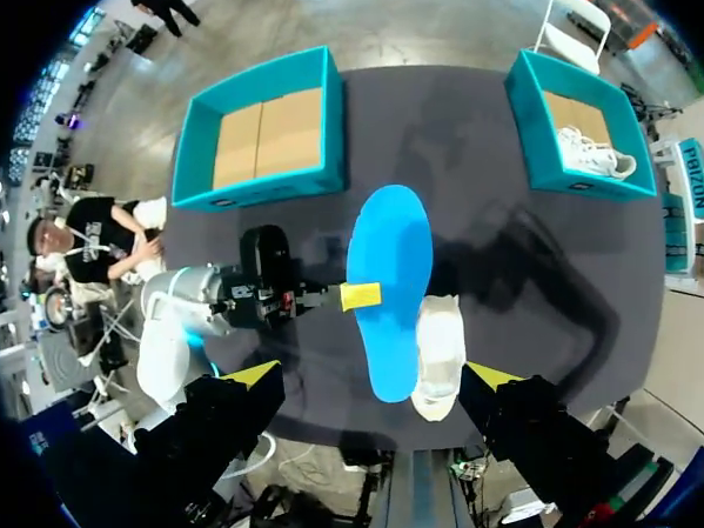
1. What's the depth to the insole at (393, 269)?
Depth: 0.250 m.
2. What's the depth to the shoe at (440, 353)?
Depth: 0.429 m.
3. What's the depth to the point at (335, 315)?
Depth: 0.519 m.
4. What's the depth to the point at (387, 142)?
Depth: 0.479 m.
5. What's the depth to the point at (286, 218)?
Depth: 0.531 m.
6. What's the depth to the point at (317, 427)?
Depth: 0.545 m.
